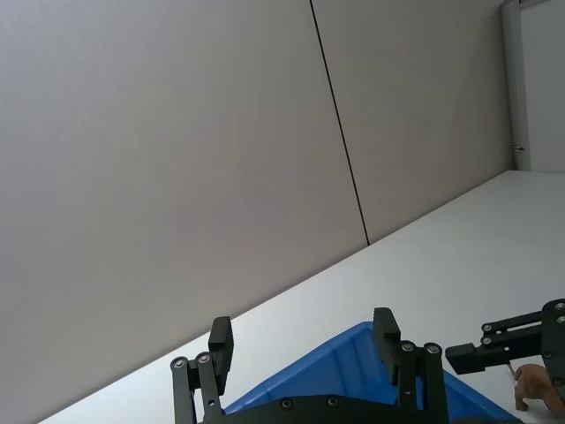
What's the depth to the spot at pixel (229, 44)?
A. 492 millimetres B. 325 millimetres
A.
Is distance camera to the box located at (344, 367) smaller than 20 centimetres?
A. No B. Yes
A.
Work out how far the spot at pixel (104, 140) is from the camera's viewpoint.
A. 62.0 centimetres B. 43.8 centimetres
B.
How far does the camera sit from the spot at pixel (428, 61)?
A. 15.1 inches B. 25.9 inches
B.
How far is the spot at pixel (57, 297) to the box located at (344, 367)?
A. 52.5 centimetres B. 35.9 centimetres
B.
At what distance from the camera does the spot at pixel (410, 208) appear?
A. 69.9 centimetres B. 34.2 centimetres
A.
